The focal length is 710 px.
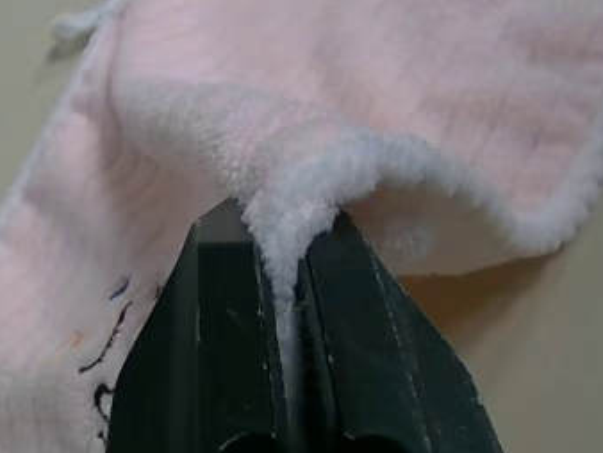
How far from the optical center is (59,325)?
0.18 meters

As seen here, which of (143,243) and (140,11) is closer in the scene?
(143,243)

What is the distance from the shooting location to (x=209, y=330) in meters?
0.07

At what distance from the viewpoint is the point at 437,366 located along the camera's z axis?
0.07 meters

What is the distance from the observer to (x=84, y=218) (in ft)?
0.67

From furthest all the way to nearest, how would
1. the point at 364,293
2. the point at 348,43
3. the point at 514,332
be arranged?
the point at 348,43 > the point at 514,332 > the point at 364,293

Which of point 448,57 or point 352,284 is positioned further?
point 448,57

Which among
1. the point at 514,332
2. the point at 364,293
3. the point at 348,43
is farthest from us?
the point at 348,43

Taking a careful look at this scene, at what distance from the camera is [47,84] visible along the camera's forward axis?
304 mm

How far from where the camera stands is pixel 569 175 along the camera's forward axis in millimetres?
158

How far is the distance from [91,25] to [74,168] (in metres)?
0.12

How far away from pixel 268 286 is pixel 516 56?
0.13m

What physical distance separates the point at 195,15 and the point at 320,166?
19.0cm

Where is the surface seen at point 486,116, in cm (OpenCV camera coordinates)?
(4.3, -2.6, 17.1)

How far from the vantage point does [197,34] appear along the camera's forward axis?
24.5 cm

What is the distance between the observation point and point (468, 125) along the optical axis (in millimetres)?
172

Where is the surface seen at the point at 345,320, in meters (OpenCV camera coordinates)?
(0.004, 0.009, 0.069)

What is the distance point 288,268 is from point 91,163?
0.16 m

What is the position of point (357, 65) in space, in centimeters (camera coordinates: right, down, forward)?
(1.5, -4.5, 19.8)

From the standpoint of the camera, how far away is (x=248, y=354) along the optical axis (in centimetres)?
6.6

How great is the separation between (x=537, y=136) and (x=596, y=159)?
0.01 meters

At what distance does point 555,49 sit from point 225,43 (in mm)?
106

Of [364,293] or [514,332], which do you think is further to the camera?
[514,332]
